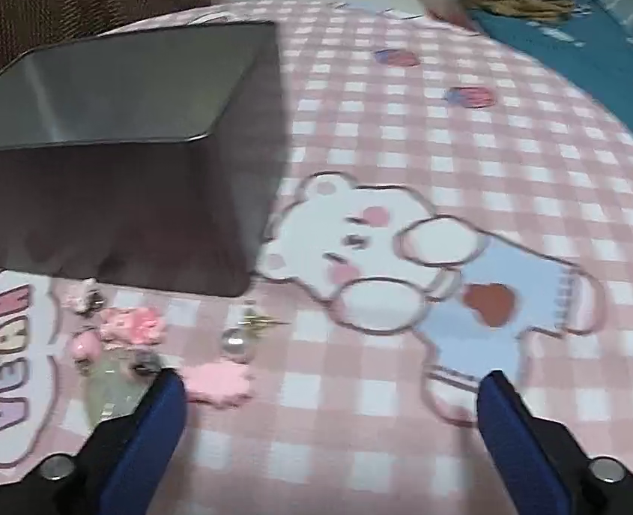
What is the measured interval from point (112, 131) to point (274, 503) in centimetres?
11.6

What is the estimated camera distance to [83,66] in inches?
6.48

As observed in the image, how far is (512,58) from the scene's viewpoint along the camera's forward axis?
0.967 feet

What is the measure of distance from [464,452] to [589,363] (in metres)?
0.057

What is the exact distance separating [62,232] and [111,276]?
0.089ft

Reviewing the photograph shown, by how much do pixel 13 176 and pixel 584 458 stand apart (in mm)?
182

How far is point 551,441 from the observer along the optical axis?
3.09 inches

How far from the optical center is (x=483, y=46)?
0.307 meters

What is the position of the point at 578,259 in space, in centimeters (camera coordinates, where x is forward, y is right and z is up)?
(16.9, 10.8, -0.1)

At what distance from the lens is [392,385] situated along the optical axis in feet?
0.460

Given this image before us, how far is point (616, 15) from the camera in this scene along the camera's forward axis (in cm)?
114.1

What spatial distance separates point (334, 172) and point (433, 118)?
2.84 inches

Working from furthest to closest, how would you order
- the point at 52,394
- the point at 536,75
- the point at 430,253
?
the point at 536,75
the point at 430,253
the point at 52,394

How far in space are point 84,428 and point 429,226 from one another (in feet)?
0.496

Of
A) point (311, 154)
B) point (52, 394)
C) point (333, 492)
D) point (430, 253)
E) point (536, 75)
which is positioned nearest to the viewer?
point (333, 492)

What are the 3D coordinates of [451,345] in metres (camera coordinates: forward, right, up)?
(0.148, 0.045, -0.029)

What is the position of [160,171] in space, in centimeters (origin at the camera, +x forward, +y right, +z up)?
(12.5, -4.4, 2.4)

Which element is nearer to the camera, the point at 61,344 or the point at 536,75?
the point at 61,344

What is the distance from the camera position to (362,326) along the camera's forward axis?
0.511 ft

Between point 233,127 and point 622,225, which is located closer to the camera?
point 233,127

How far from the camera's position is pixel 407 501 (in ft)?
0.378

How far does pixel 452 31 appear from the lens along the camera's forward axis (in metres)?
0.326
